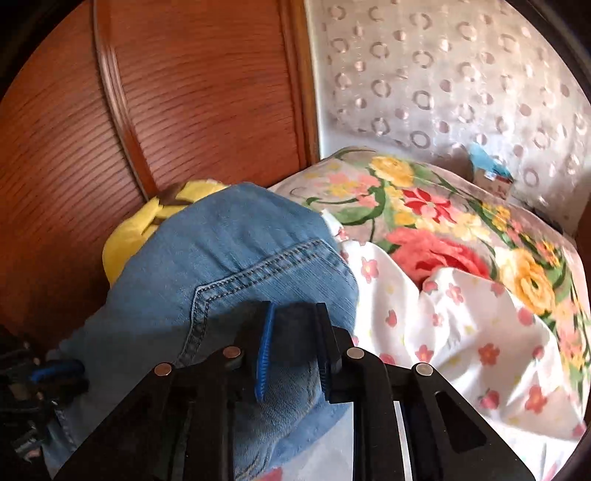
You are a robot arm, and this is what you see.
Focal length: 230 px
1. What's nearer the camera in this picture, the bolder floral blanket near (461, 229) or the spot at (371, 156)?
bolder floral blanket near (461, 229)
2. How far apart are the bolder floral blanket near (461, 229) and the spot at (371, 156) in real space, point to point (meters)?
0.578
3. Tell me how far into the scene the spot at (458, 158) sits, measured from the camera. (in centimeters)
129.2
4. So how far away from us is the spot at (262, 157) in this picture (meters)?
0.843
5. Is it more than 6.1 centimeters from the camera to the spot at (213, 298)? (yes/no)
Yes.
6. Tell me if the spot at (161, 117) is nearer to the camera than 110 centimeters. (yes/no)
Yes.
